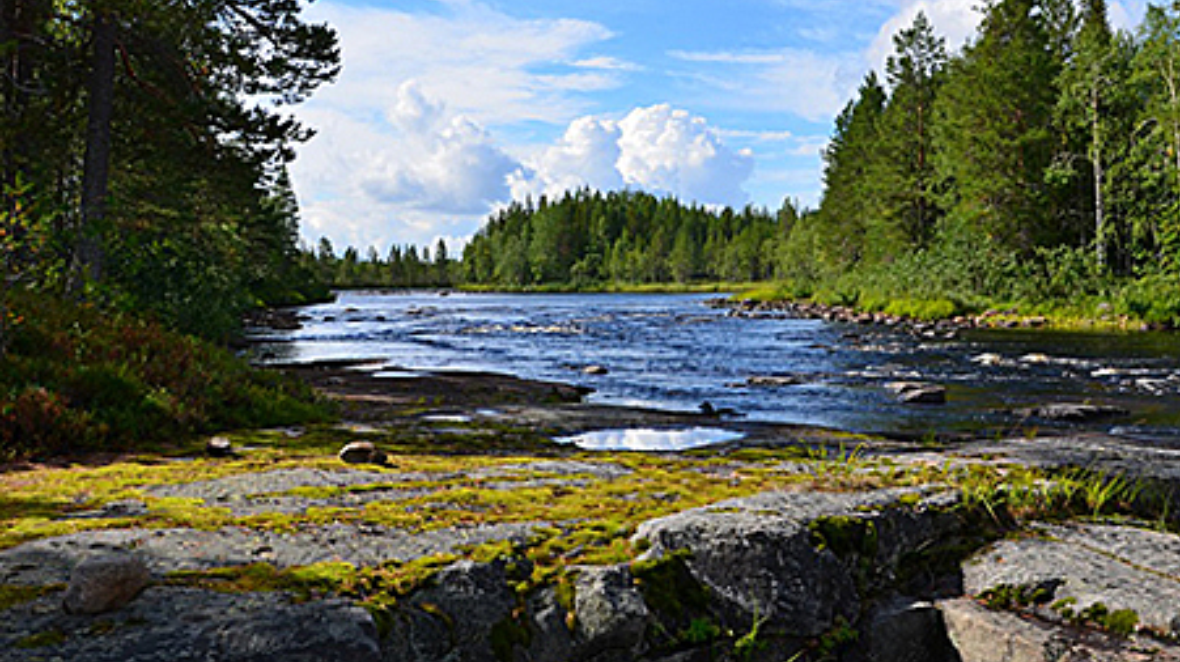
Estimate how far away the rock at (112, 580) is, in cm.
297.6
